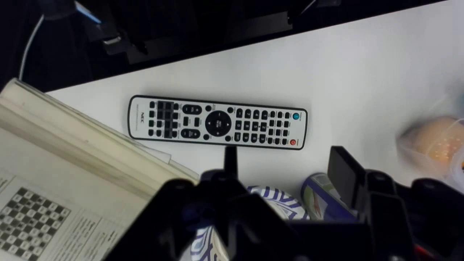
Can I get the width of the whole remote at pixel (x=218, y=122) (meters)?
0.049 m.
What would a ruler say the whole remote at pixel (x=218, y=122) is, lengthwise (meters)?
0.208 m.
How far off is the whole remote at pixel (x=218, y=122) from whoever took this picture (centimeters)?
30.7 cm.
